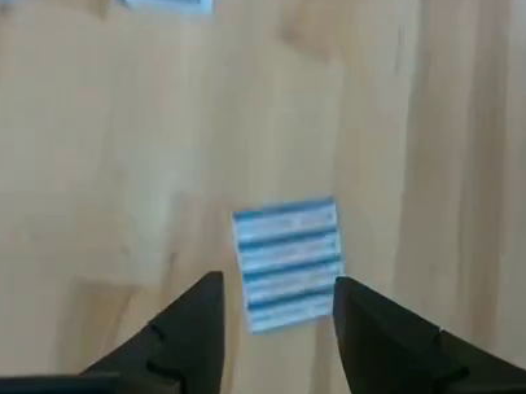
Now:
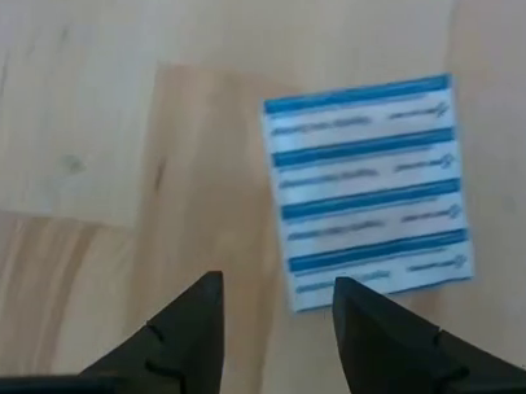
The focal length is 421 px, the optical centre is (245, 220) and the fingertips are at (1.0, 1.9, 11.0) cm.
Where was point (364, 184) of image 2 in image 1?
[289, 258]
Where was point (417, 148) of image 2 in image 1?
[318, 236]
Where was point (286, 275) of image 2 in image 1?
[245, 312]
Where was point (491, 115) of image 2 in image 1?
[356, 217]
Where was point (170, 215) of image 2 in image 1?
[179, 280]
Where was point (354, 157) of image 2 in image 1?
[284, 242]
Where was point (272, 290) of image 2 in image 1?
[238, 321]
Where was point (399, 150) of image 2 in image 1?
[308, 238]
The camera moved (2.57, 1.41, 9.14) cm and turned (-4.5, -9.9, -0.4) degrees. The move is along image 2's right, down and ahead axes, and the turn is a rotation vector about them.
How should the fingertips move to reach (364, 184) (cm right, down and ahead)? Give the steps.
In image 1: (289, 258)
Lens distortion: small
With the camera's turn undone = (289, 258) rotated by (4.5, 9.9, 0.4) degrees = (364, 226)
Disparity in y = 226 - 184 = 42 px
Pixels from centre = 226 - 220 = 6 px
Depth = (focal length × move down - pixels from centre × move ahead) / disparity = (421 × 1.41 - 6 × 9.14) / 42 = (593.61 - 54.84) / 42 = 538.77 / 42 = 12.8 cm
Right of the camera = (x - centre x) × depth / focal length = (364 - 245) × 12.8 / 421 = 3.6 cm
Down from the camera = (y - centre y) × depth / focal length = (184 - 220) × 12.8 / 421 = -1.1 cm
Offset = (right, down, depth) - fingertips = (3.6, -1.1, 12.8) - (1.0, 1.9, 11.0) = (2.6, -3.0, 1.8) cm
Between the fingers? no
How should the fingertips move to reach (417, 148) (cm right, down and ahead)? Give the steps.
In image 1: (318, 236)
Lens distortion: small
With the camera's turn undone = (318, 236) rotated by (4.5, 9.9, 0.4) degrees = (396, 204)
Disparity in y = 204 - 148 = 56 px
Pixels from centre = 204 - 220 = -16 px
Depth = (focal length × move down - pixels from centre × move ahead) / disparity = (421 × 1.41 - (-16) × 9.14) / 56 = (593.61 - (-146.24)) / 56 = 739.85 / 56 = 13.2 cm
Right of the camera = (x - centre x) × depth / focal length = (417 - 245) × 13.2 / 421 = 5.4 cm
Down from the camera = (y - centre y) × depth / focal length = (148 - 220) × 13.2 / 421 = -2.3 cm
Offset = (right, down, depth) - fingertips = (5.4, -2.3, 13.2) - (1.0, 1.9, 11.0) = (4.4, -4.2, 2.2) cm
Between the fingers? no
